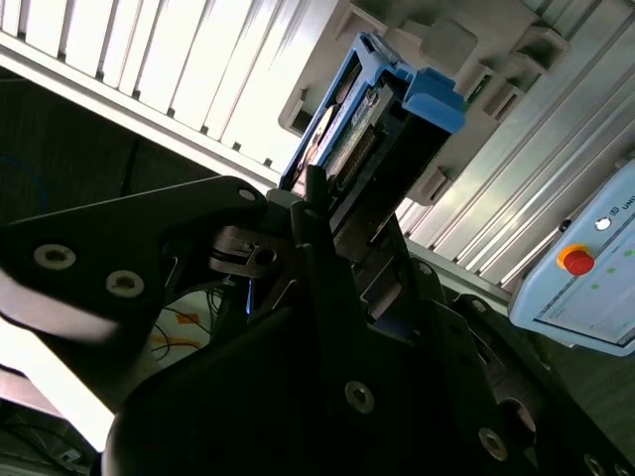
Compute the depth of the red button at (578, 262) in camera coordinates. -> 448 millimeters
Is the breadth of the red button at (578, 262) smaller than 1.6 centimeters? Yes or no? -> No
